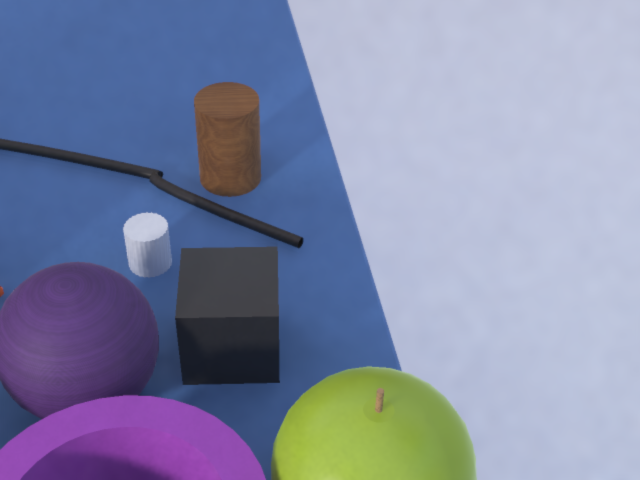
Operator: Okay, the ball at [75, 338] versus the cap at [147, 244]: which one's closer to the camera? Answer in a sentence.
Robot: Looking at the ball at [75, 338] and the cap at [147, 244], what sits nearer the lens is the ball.
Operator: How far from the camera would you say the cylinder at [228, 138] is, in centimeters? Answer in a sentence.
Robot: From the lens, the cylinder at [228, 138] is about 50.4 centimeters away.
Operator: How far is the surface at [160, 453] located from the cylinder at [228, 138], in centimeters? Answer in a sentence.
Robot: The estimated distance from the cylinder at [228, 138] to the surface at [160, 453] is 19.2 centimeters.
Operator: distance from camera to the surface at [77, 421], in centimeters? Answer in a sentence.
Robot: The range from the camera to the surface at [77, 421] is 35.7 centimeters.
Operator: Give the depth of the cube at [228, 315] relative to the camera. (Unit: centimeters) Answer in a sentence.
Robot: The image puts the cube at [228, 315] at a depth of 40.6 centimeters.
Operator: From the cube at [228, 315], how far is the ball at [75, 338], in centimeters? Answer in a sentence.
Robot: Between the cube at [228, 315] and the ball at [75, 338], the distance is 6.4 centimeters.
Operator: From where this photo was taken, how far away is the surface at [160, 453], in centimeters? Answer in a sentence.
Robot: From where the picture was taken, the surface at [160, 453] is about 36.5 centimeters away.
